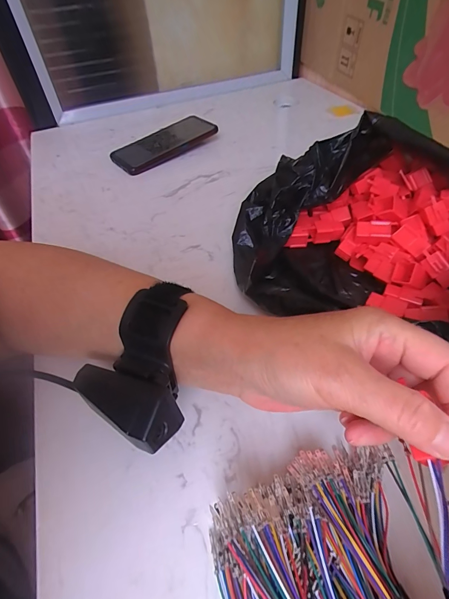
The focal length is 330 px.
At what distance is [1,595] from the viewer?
0.338 m

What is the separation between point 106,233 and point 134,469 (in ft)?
0.860

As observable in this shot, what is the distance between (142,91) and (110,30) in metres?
0.111

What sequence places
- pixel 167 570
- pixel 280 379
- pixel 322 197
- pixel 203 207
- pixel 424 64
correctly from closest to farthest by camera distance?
pixel 280 379 → pixel 167 570 → pixel 322 197 → pixel 203 207 → pixel 424 64

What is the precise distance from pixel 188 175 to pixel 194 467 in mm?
375

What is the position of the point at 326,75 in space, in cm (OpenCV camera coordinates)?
(21.2, -46.4, 67.7)

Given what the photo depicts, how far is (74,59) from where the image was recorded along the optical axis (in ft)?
1.693

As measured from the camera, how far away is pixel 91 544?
0.625 ft

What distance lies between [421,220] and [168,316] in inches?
10.43

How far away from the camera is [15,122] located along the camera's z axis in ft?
2.267

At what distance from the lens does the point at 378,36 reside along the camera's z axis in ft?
1.719

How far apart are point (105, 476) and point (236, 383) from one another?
0.367ft

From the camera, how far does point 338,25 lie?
0.621 m

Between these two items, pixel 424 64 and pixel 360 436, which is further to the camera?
pixel 424 64

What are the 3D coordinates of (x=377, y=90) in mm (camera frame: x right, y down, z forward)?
(260, -354, 556)

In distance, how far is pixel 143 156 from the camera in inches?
18.67

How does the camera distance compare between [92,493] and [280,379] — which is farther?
[92,493]

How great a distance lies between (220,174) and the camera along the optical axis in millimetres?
461

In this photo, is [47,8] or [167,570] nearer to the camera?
[167,570]

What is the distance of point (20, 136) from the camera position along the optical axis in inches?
28.23

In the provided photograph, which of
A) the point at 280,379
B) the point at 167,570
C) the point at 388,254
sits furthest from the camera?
the point at 388,254

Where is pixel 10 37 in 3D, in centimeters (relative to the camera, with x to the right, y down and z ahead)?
(-27.4, -33.6, 42.0)

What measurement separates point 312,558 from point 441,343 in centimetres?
12.2
